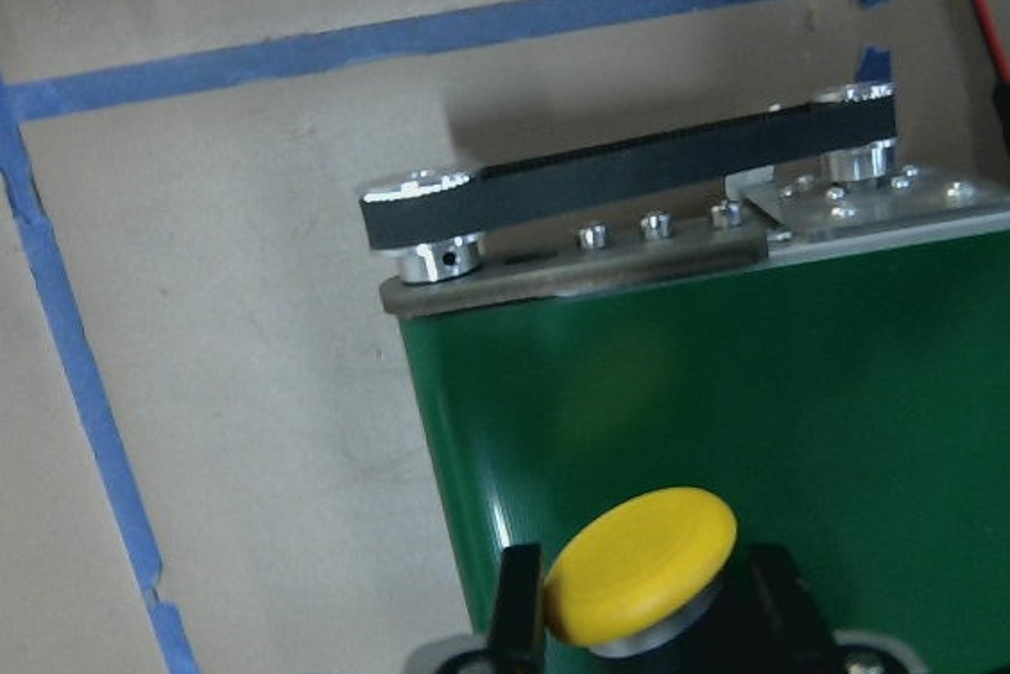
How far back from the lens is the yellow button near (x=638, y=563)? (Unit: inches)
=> The distance between the lens and the yellow button near (x=638, y=563) is 5.5 in.
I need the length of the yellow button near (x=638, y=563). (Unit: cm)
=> The actual length of the yellow button near (x=638, y=563) is close to 3.7 cm.
